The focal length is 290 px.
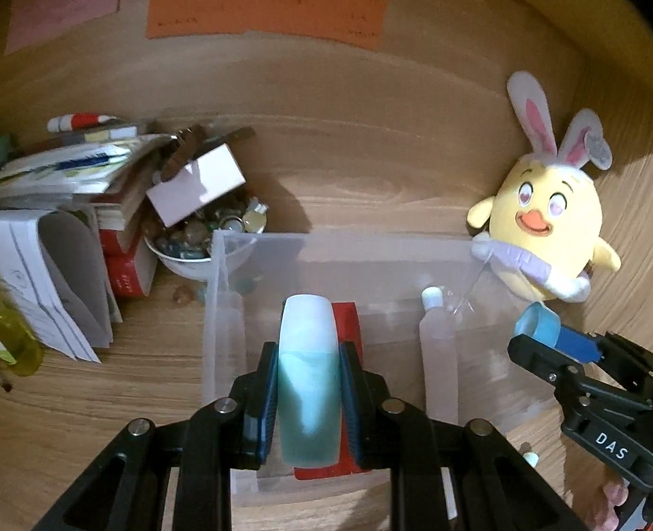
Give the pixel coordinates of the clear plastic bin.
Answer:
(226, 274)

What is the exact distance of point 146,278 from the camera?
0.693 feet

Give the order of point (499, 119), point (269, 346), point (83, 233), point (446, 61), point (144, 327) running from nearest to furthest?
point (269, 346), point (83, 233), point (144, 327), point (446, 61), point (499, 119)

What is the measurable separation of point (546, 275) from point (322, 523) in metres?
0.294

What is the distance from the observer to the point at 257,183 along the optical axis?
283 mm

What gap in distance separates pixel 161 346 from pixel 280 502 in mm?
146

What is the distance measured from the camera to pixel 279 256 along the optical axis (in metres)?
0.204

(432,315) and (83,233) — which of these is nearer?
(83,233)

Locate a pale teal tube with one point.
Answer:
[308, 374]

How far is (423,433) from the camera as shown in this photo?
6.4 cm

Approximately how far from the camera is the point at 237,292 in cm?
22.1

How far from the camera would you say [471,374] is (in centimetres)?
22.5

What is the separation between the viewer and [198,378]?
0.601 ft

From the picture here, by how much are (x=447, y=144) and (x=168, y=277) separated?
1.091 ft

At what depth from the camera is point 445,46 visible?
0.216 m

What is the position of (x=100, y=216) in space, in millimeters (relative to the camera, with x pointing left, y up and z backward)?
(154, 36, -153)

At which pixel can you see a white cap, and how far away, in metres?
[432,297], 0.260 metres

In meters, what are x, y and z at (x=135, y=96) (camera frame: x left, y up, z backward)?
(0.170, 0.157, -0.187)

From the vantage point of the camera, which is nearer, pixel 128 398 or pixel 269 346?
pixel 269 346

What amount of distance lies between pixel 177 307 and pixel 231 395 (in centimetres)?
16.8
